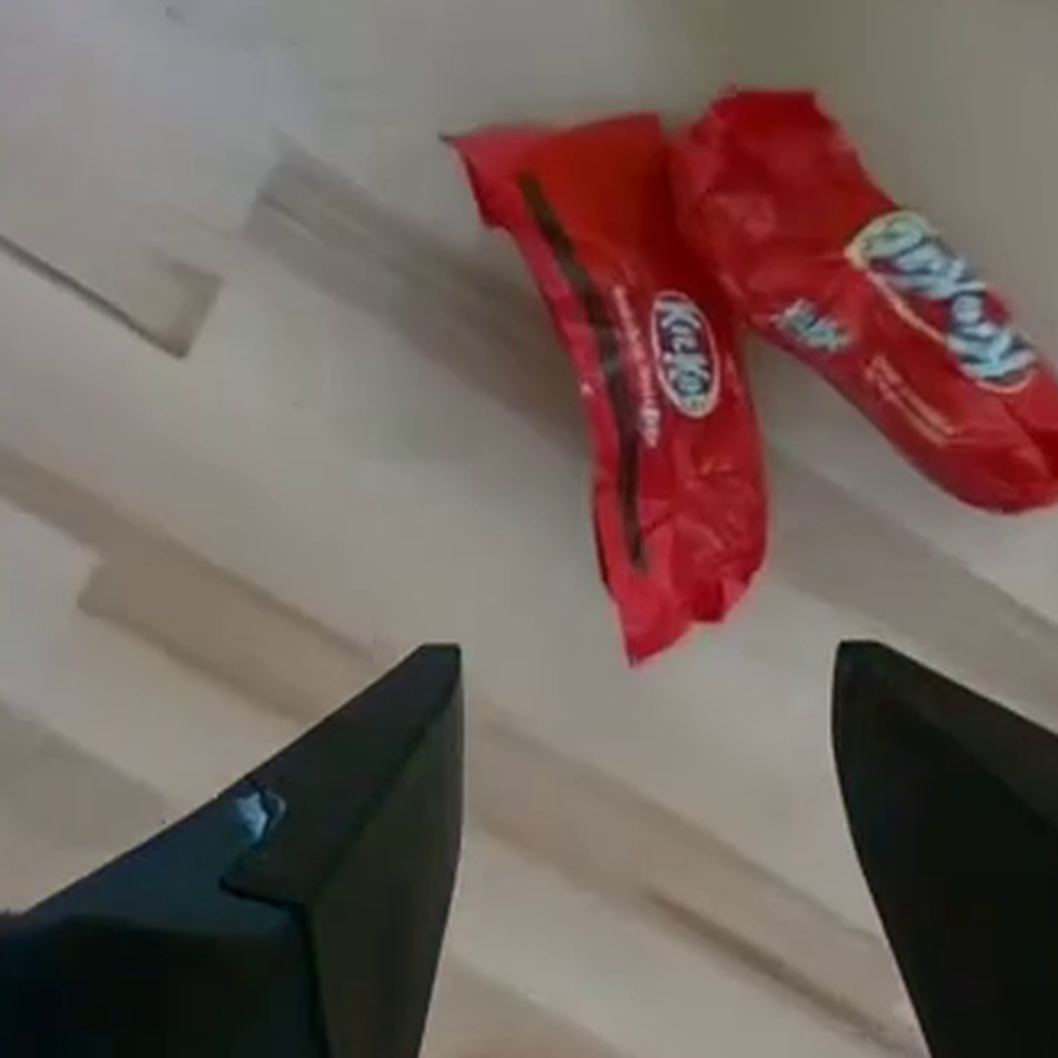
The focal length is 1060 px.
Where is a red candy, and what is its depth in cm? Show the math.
Pixel: (835, 267)
Opposite edges: (699, 124), (1055, 502)
Size in the image = √((1055 - 699)² + (502 - 124)²) = 519 px
True size ≈ 7.5 cm
Distance = focal length × true size / size in the image = 1060 × 7.5 / 519 = 15.3 cm
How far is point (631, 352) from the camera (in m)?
0.156
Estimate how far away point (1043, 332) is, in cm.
16.6
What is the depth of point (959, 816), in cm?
8.1
